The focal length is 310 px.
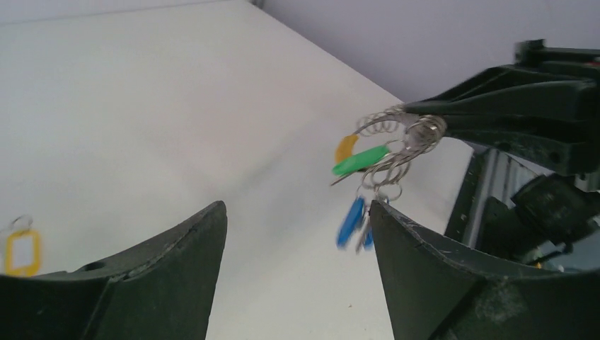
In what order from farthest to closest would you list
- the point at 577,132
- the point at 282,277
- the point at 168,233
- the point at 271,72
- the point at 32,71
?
the point at 271,72 → the point at 32,71 → the point at 282,277 → the point at 577,132 → the point at 168,233

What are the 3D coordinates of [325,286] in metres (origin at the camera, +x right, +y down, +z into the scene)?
(0.026, 0.128, 0.342)

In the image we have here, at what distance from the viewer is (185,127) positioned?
43.2cm

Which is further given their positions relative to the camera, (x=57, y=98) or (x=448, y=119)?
(x=57, y=98)

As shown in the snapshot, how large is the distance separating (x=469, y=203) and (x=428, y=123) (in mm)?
385

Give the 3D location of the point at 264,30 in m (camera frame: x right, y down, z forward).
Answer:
(-0.091, -0.344, 0.734)

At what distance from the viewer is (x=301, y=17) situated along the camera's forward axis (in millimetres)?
814

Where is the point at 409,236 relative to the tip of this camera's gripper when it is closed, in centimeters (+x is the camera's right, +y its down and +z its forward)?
(3.7, 0.4, -5.1)

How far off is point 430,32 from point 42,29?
0.72 m

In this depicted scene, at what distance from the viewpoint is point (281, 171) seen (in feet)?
1.44

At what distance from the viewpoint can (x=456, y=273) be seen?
68mm

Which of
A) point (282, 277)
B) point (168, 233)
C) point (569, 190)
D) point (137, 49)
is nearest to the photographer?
point (168, 233)

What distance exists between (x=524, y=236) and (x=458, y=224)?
0.300ft

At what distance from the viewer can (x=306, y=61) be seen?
69.1cm

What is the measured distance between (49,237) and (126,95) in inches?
9.12

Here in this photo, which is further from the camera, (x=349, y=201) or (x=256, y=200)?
(x=349, y=201)

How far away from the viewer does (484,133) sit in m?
0.22

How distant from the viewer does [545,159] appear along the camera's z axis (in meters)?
0.19

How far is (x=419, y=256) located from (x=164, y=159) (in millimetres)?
363

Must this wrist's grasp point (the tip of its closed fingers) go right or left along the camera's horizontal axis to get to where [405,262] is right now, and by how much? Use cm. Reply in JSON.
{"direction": "right", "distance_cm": 3.7}

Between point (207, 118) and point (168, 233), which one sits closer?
point (168, 233)

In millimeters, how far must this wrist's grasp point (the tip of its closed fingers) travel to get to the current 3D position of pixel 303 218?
248

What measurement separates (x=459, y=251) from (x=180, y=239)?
83mm

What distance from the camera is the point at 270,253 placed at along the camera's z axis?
34.6 centimetres

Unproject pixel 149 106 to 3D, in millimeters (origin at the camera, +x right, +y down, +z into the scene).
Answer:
(-220, -95, 436)

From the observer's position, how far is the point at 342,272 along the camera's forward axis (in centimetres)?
36.0

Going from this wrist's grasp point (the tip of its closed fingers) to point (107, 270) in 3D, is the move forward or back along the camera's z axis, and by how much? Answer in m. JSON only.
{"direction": "back", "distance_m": 0.081}
